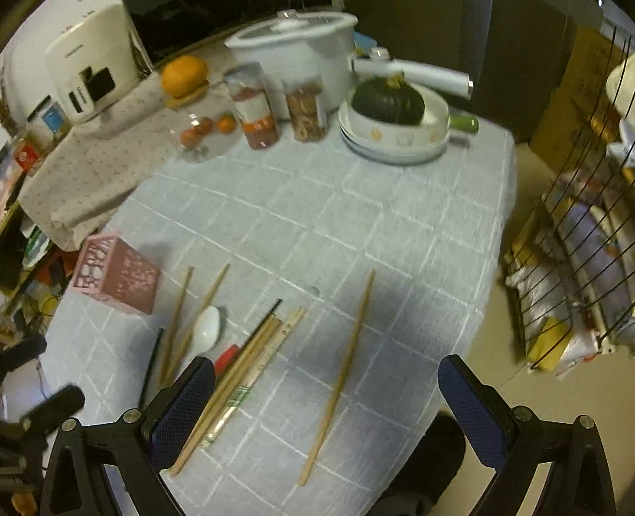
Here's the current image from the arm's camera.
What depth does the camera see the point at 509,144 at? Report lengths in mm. 367 millimetres.
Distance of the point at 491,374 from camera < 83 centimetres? Yes.
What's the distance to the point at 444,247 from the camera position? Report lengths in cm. 29.2 centimetres.
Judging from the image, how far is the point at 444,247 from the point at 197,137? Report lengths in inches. 18.3 inches.
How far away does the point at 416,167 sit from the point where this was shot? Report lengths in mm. 357 millimetres.
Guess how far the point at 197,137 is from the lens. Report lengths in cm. 44.2 centimetres.
